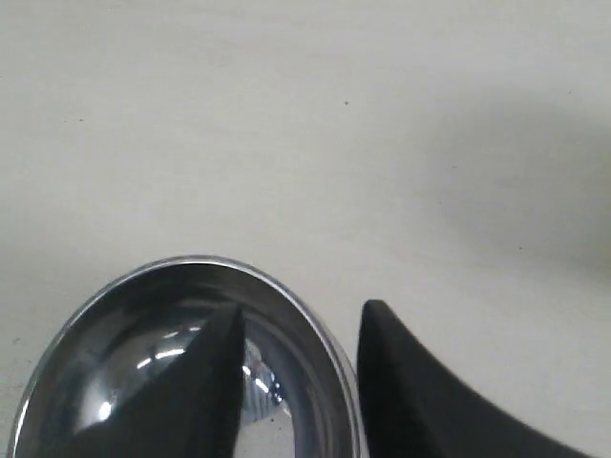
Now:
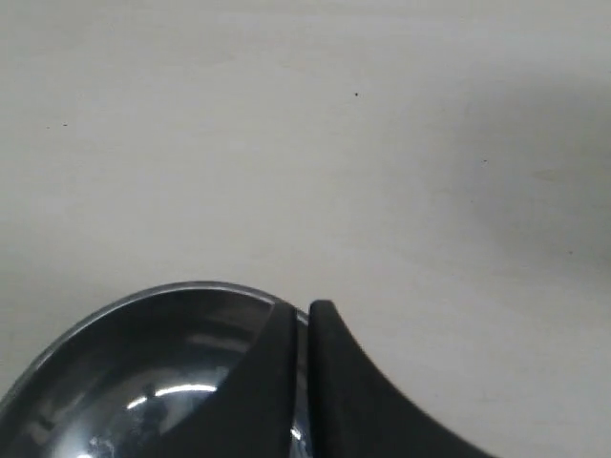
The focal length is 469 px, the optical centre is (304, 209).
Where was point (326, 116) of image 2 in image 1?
[314, 122]
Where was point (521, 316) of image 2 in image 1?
[472, 302]
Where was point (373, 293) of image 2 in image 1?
[349, 280]
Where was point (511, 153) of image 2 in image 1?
[473, 161]
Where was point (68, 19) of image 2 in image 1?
[77, 19]
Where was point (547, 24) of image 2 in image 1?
[513, 45]
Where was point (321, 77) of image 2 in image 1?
[311, 86]
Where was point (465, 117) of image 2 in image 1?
[436, 128]
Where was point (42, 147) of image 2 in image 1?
[54, 140]
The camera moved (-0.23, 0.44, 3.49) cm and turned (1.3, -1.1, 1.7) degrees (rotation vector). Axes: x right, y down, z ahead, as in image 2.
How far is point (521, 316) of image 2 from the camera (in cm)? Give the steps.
Same point in image 1: (472, 302)
Lens distortion: small
Without the rotation = (472, 302) rotated by (-1.3, 1.1, -1.7) degrees = (486, 309)
Shift in x = 486 - 521 = -35 px
Pixels from centre = 486 - 304 = 182 px
Depth = (focal length × move right - pixels from centre × move ahead) / shift = (469 × (-0.23) - 182 × 3.49) / (-35) = (-107.87 - 635.18) / (-35) = -743.05 / (-35) = 21.2 cm
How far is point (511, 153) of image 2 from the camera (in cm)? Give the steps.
Same point in image 1: (473, 161)
Lens distortion: small
Without the rotation = (473, 161) rotated by (-1.3, 1.1, -1.7) degrees = (482, 166)
Shift in x = 482 - 511 = -29 px
Pixels from centre = 482 - 304 = 178 px
Depth = (focal length × move right - pixels from centre × move ahead) / shift = (469 × (-0.23) - 178 × 3.49) / (-29) = (-107.87 - 621.22) / (-29) = -729.09 / (-29) = 25.1 cm
